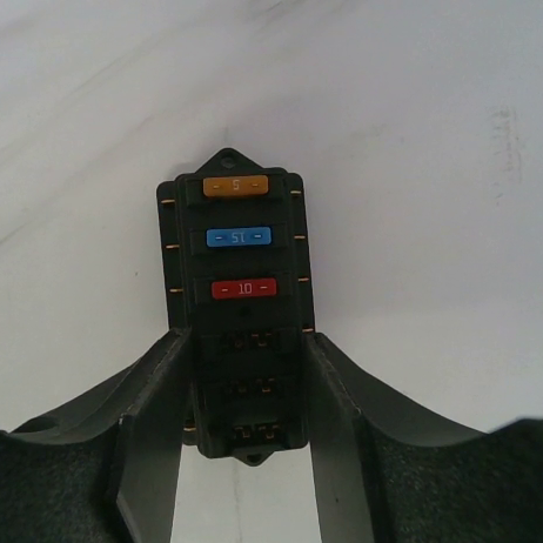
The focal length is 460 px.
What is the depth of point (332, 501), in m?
0.09
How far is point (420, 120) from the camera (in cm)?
17.4
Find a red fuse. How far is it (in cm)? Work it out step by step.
Pixel: (256, 287)
Endpoints: (211, 290), (276, 286)
Apparent size = sqrt((276 - 211)^2 + (290 - 286)^2) = 65 px
Physical size ≈ 1.9 cm
Distance = focal length * physical size / apparent size = 460 * 1.9 / 65 = 13.4 cm
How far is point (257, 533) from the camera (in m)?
0.17
